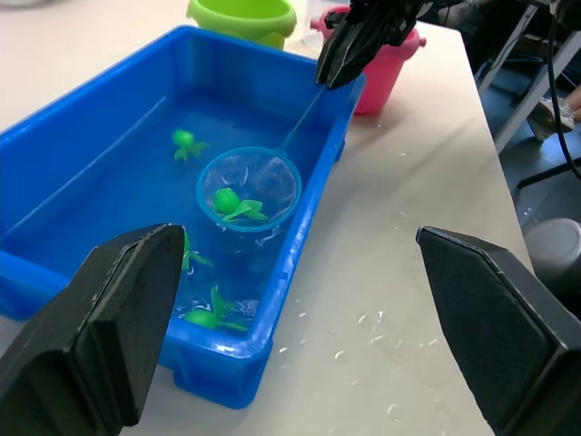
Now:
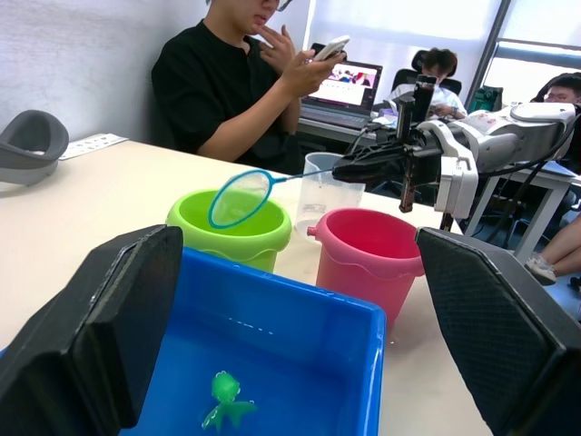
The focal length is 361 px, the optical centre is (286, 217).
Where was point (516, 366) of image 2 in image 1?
on the gripper
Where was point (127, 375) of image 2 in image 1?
on the gripper
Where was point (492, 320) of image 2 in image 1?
on the gripper
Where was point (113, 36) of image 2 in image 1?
out of view
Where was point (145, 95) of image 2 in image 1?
out of view
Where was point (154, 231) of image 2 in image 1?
on the gripper
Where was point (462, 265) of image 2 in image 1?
on the gripper
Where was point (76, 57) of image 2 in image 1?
out of view
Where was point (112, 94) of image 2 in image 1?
out of view
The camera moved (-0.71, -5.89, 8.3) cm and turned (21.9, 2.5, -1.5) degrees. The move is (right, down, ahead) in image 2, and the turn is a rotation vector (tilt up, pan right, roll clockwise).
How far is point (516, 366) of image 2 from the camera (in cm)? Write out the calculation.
In image 1: it moves with the camera, so can't triangulate
Depth ≈ 5.9 cm
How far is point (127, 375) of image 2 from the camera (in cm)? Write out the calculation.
In image 1: it moves with the camera, so can't triangulate
Depth ≈ 6.3 cm
